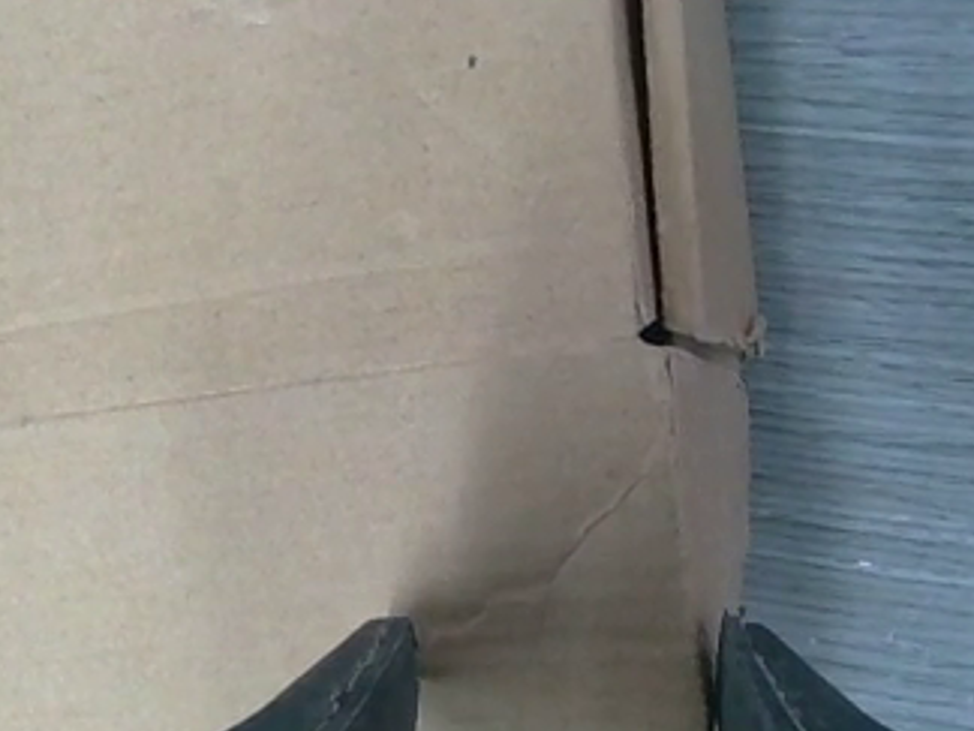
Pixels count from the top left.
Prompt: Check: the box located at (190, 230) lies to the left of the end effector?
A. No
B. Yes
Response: B

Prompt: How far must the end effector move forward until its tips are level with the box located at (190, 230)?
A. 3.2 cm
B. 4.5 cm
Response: B

